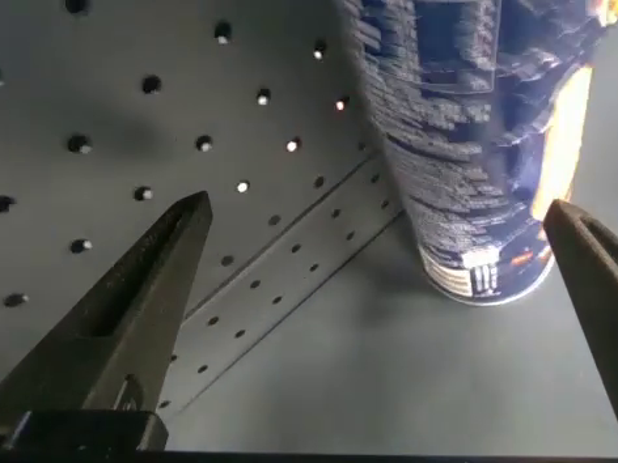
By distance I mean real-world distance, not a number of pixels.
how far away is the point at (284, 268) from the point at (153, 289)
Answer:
roughly 11.3 centimetres
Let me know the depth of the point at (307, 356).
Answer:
roughly 21.3 centimetres
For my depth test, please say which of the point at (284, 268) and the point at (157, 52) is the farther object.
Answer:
the point at (284, 268)
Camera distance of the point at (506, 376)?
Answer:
roughly 17.5 centimetres
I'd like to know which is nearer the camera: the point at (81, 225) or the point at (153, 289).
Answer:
the point at (153, 289)
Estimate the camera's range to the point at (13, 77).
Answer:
roughly 10.2 centimetres
